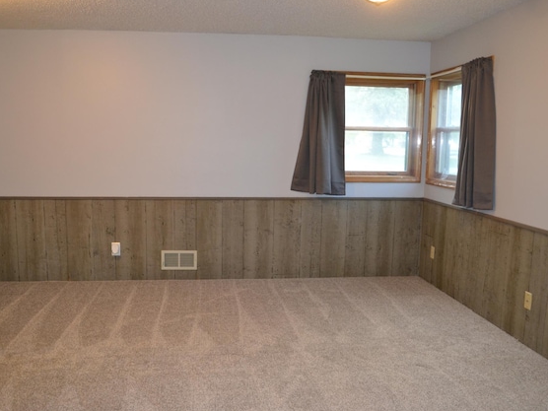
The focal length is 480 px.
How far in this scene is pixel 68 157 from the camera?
4448 millimetres

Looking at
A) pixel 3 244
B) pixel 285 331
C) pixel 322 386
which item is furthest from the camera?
pixel 3 244

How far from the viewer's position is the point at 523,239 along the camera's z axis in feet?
10.9

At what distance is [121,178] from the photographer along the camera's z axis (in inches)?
178

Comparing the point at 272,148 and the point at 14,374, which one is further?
the point at 272,148

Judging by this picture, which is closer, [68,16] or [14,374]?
[14,374]

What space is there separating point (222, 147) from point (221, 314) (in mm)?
1647

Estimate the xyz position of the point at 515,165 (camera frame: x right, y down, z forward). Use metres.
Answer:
(1.70, -0.28, 3.44)

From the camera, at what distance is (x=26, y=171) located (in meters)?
4.42

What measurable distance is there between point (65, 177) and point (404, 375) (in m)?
3.39

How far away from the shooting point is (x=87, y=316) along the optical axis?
362 centimetres

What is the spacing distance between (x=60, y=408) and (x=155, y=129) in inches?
107

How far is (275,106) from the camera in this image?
4.61 meters

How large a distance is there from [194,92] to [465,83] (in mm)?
2348

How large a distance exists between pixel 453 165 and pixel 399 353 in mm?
2070

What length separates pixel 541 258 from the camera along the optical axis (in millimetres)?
3159

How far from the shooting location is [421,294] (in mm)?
4348

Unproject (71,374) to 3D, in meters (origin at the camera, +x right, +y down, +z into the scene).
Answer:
(-1.16, 0.96, 2.73)

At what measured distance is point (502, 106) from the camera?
3.58m

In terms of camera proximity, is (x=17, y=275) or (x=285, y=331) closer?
(x=285, y=331)

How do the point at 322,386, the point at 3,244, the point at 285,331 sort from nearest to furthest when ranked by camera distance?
the point at 322,386, the point at 285,331, the point at 3,244

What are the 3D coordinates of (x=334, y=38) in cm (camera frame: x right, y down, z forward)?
(57, -157, 460)

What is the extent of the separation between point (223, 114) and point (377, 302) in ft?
7.21
